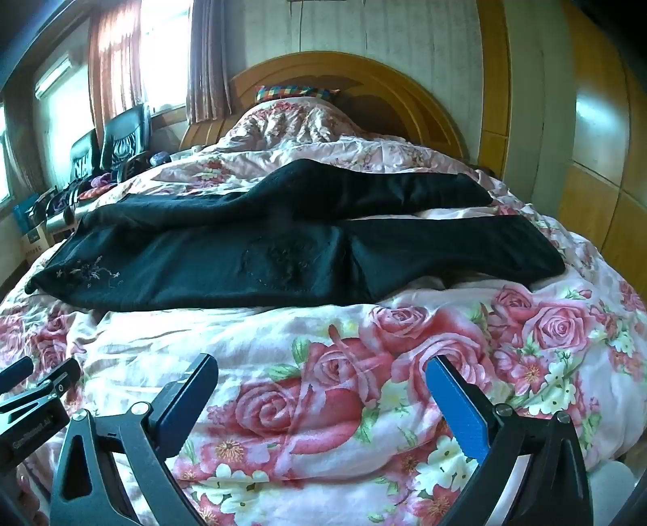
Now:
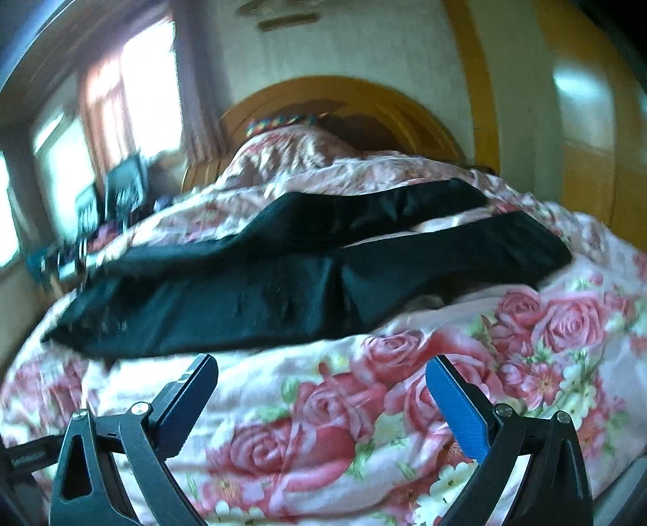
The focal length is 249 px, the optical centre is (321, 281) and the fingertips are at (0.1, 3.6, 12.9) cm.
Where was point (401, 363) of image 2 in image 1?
[407, 335]
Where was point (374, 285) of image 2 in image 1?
[382, 260]
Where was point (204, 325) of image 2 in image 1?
[204, 280]
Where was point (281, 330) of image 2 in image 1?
[287, 291]
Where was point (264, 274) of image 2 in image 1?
[269, 236]
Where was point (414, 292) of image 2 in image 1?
[419, 273]
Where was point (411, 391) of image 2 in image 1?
[415, 362]
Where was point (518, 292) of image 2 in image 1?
[513, 289]
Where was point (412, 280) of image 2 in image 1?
[418, 261]
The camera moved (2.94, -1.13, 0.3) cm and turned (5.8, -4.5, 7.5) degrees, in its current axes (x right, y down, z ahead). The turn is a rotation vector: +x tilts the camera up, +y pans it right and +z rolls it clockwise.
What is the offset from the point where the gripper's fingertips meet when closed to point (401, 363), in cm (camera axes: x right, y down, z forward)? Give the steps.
In image 1: (407, 335)
Lens distortion: small
With the camera's turn undone = (407, 335) rotated by (-5.8, 4.5, -7.5) degrees = (441, 350)
Disparity in x = 441 − 401 = 40 px
Pixels from centre = 441 − 321 = 120 px
Depth = (focal length × move right − pixels from centre × move ahead) ÷ disparity = (249 × 2.94 − 120 × 0.3) ÷ 40 = (732.06 − 36) ÷ 40 = 696.06 ÷ 40 = 17.4 cm
Right of the camera ≈ 6.1 cm
Down from the camera ≈ 6.2 cm
From the fingertips = (right, down, depth) − fingertips = (6.1, 6.2, 17.4) − (0.1, 3.6, 12.9) = (6.0, 2.6, 4.5) cm
Would the fingertips close on that exact spot? no
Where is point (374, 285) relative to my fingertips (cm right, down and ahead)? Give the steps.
In image 1: (382, 260)
Lens distortion: small
With the camera's turn undone = (382, 260) rotated by (-5.8, 4.5, -7.5) degrees = (401, 276)
Disparity in x = 401 − 374 = 27 px
Pixels from centre = 401 − 321 = 80 px
Depth = (focal length × move right − pixels from centre × move ahead) ÷ disparity = (249 × 2.94 − 80 × 0.3) ÷ 27 = (732.06 − 24) ÷ 27 = 708.06 ÷ 27 = 26.2 cm
Right of the camera = (x − centre x) × depth ÷ focal length = (374 − 321) × 26.2 ÷ 249 = 5.6 cm
Down from the camera = (y − centre y) × depth ÷ focal length = (285 − 281) × 26.2 ÷ 249 = 0.4 cm
From the fingertips = (right, down, depth) − fingertips = (5.6, 0.4, 26.2) − (0.1, 3.6, 12.9) = (5.5, -3.2, 13.3) cm
Would the fingertips close on that exact spot? no
